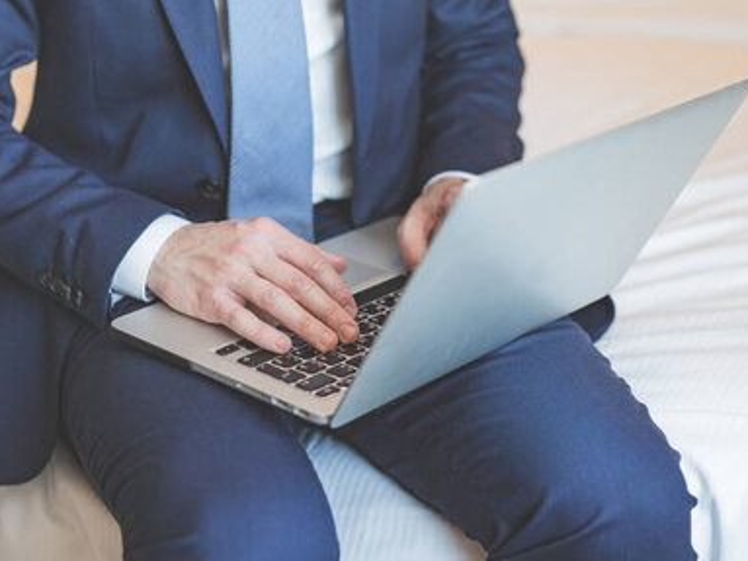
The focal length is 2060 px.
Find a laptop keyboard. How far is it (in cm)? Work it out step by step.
Position in the image: (315, 362)
Endpoints: (223, 356), (399, 298)
Size in the image = sqrt((399 - 223)**2 + (356 - 298)**2) = 185 px
True size ~ 13.3 cm
Depth = focal length * true size / size in the image = 2060 * 13.3 / 185 = 148.1 cm
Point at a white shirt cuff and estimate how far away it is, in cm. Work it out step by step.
Position in the image: (143, 257)
Endpoints: (114, 298), (172, 214)
Size in the image = sqrt((172 - 114)**2 + (298 - 214)**2) = 102 px
True size ~ 7.8 cm
Depth = focal length * true size / size in the image = 2060 * 7.8 / 102 = 157.5 cm
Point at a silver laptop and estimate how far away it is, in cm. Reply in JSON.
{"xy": [465, 268], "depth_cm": 134.3}
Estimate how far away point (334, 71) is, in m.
1.75
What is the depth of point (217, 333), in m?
1.53
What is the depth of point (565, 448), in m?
1.44
